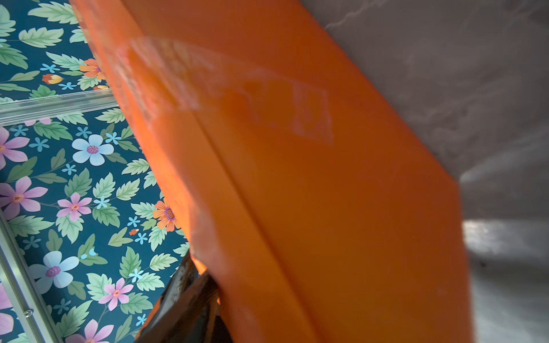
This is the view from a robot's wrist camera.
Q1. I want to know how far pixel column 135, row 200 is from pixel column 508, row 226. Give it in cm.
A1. 75.5cm

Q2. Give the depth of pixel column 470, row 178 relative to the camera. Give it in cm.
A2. 6.7cm

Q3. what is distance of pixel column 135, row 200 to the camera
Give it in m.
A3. 0.584m

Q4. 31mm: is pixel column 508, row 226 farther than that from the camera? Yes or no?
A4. Yes

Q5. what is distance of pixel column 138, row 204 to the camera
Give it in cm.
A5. 58.6cm

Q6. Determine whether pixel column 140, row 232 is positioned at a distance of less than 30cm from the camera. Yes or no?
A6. No

